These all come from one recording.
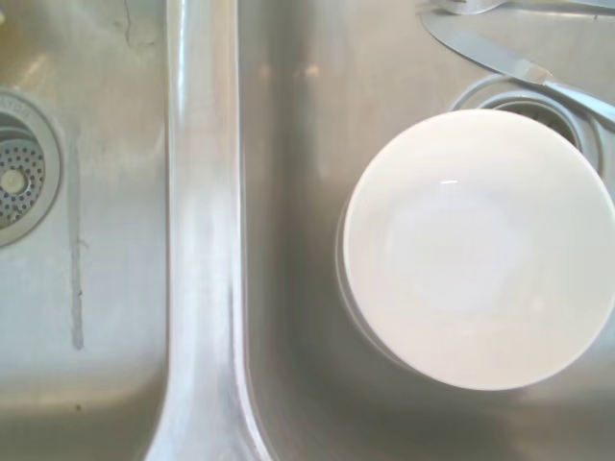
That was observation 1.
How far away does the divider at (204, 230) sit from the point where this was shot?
23.1 centimetres
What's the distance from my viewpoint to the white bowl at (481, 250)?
36.4 centimetres
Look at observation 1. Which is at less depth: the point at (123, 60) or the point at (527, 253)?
the point at (527, 253)
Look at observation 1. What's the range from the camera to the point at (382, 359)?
42.5 centimetres
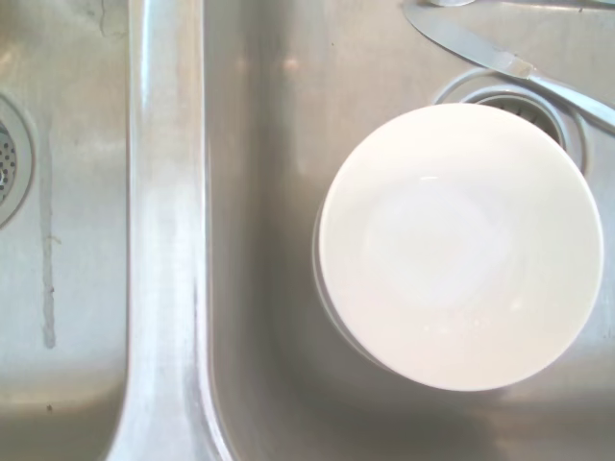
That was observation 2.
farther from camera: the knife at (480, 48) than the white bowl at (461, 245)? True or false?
true
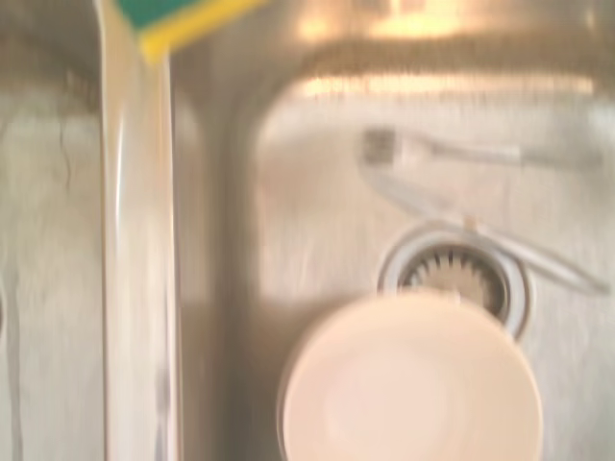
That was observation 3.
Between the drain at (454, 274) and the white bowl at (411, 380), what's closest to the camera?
the white bowl
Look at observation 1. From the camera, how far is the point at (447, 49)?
43.8 centimetres
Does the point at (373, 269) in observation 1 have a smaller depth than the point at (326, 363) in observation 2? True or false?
true
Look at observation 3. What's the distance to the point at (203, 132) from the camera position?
42.2 centimetres
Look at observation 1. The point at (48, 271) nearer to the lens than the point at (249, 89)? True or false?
false
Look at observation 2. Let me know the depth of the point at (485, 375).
31.8 centimetres
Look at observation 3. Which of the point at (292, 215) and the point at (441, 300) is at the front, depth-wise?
the point at (441, 300)
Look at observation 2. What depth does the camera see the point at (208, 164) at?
22.6 centimetres
